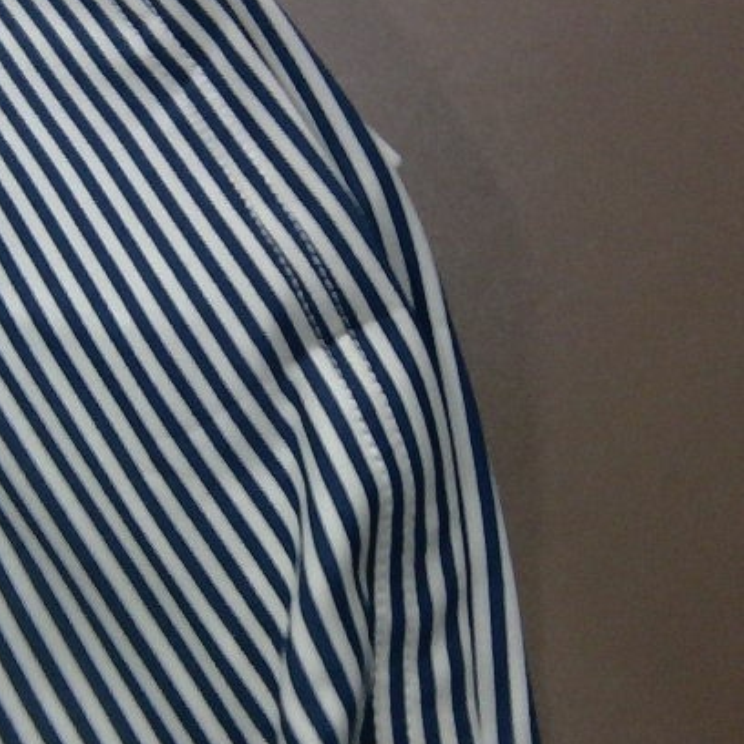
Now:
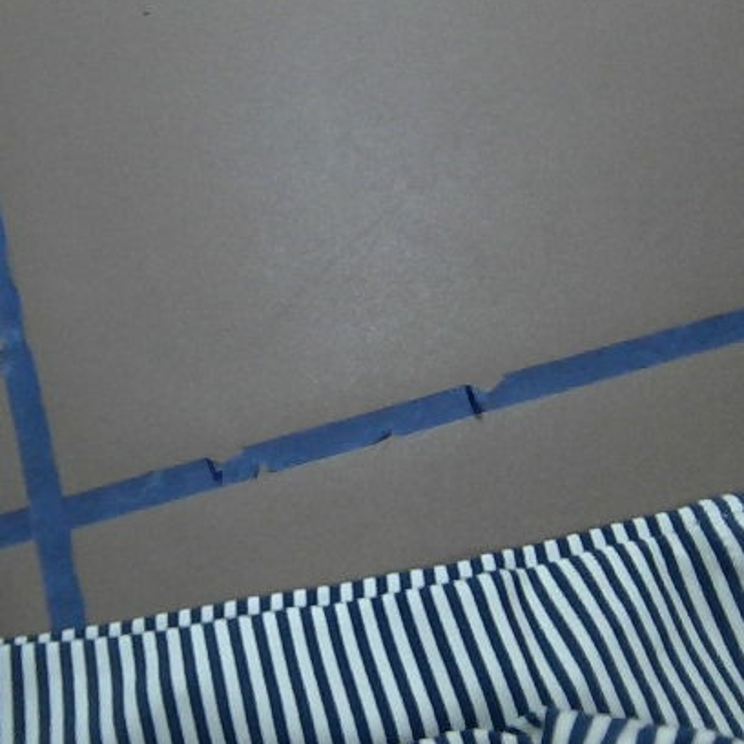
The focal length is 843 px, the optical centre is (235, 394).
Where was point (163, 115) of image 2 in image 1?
out of view
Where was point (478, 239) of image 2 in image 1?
out of view
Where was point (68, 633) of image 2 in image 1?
out of view
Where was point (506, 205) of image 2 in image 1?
out of view
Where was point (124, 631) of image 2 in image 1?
out of view
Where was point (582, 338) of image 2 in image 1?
out of view
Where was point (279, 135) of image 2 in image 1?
out of view
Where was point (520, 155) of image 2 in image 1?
out of view
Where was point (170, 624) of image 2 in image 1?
out of view
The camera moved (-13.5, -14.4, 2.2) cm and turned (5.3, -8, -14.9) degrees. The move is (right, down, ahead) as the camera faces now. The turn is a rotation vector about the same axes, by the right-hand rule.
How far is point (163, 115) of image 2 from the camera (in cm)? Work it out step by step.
Match in image 1: out of view, so can't triangulate
Estimated depth ≈ 30.0 cm
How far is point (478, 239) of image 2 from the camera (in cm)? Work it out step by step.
Match in image 1: out of view, so can't triangulate
Estimated depth ≈ 27.1 cm
